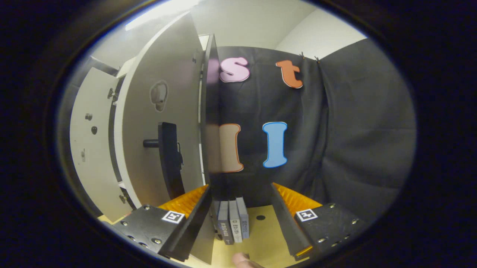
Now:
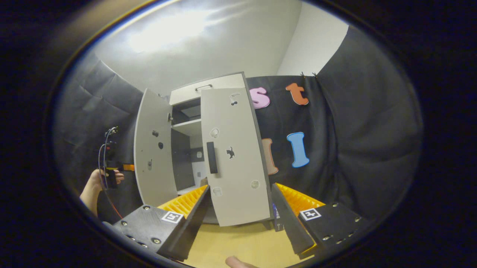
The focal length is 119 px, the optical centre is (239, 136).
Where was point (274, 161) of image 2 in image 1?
[240, 156]
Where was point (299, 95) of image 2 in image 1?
[292, 75]
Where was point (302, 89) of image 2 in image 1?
[297, 69]
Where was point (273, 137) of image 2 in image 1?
[243, 123]
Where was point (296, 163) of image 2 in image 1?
[269, 162]
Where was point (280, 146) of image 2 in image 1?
[251, 136]
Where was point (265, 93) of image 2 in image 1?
[246, 64]
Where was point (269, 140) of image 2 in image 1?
[236, 127]
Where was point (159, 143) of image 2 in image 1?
[92, 128]
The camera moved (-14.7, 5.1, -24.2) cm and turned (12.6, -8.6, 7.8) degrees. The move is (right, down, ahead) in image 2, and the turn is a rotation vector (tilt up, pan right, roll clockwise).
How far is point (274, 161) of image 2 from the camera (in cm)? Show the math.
Match in image 1: (240, 156)
Lens distortion: too large to triangulate
Depth by eye ≈ 88.1 cm
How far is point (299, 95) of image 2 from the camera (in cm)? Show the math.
Match in image 1: (292, 75)
Lens distortion: too large to triangulate
Depth by eye ≈ 97.6 cm
